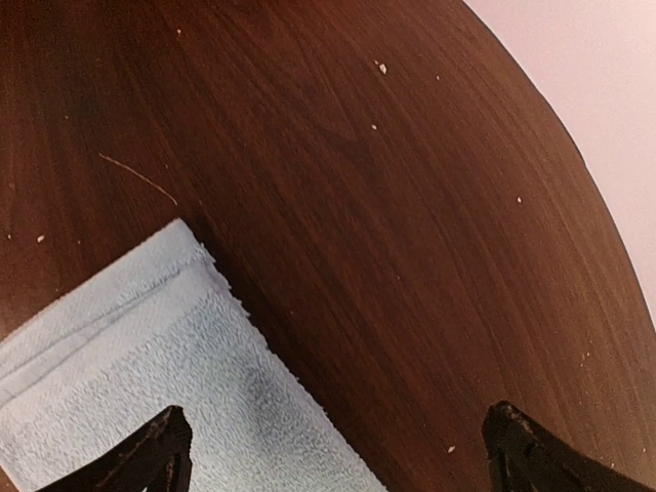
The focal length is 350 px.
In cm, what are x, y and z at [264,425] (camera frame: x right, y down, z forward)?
(-2.9, 7.7, 13.1)

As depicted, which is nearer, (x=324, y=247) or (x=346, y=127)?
(x=324, y=247)

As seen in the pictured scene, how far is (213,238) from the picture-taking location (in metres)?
0.161

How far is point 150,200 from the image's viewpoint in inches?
6.12

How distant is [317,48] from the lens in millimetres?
210

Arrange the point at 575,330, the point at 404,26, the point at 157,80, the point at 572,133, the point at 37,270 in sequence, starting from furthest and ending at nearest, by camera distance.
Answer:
the point at 572,133, the point at 404,26, the point at 575,330, the point at 157,80, the point at 37,270

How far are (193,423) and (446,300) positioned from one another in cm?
14.7

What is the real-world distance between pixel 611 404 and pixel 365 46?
371mm

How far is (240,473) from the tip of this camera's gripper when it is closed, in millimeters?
69

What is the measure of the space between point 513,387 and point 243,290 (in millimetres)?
178

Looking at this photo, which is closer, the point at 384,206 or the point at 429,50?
the point at 384,206

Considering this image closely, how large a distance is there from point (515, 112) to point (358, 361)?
9.64 inches

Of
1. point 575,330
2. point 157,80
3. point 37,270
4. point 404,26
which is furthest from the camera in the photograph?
point 404,26

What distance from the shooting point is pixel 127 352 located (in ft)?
0.405

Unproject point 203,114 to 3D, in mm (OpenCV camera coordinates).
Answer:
(-72, -72, 174)

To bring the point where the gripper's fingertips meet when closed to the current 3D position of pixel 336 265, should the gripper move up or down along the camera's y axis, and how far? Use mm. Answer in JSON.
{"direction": "up", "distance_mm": 43}

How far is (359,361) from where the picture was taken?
168 millimetres

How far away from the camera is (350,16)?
0.749ft

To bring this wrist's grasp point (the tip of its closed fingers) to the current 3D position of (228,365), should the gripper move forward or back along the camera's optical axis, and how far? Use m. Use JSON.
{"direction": "forward", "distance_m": 0.042}

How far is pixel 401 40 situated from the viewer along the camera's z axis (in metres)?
0.237

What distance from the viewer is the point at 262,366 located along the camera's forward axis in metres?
0.137

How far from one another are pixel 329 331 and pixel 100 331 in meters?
0.108

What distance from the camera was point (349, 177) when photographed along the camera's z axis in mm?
191

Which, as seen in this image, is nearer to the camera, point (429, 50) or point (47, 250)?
point (47, 250)

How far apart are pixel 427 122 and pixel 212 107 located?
0.457 feet

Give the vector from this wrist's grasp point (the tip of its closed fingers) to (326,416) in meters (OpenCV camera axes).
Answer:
(-0.005, 0.026, 0.057)

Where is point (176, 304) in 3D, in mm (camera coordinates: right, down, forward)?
(-65, 25, 133)
